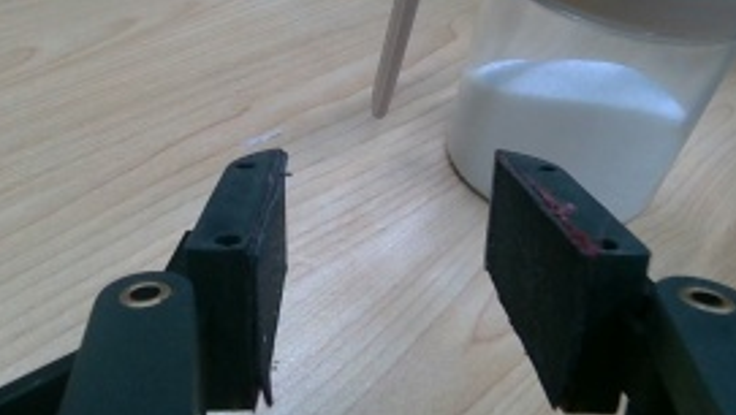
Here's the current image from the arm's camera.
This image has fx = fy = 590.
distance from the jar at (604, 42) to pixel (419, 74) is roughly 11.9 centimetres
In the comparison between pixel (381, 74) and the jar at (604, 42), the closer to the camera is the jar at (604, 42).
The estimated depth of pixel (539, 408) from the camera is 15.9 centimetres.
